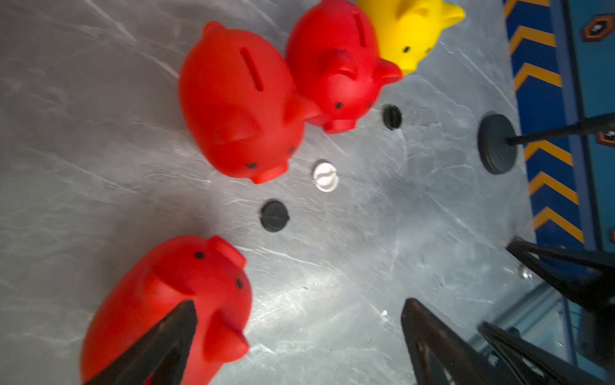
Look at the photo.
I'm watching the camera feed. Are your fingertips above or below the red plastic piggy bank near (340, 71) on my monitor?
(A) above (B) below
(B) below
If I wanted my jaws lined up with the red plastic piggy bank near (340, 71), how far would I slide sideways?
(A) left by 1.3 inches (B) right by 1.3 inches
(B) right by 1.3 inches
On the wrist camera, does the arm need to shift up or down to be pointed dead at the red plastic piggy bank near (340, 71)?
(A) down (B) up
(B) up
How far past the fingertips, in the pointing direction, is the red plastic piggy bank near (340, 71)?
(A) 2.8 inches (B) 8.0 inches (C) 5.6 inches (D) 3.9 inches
(C) 5.6 inches
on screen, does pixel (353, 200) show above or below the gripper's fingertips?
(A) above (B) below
(A) above
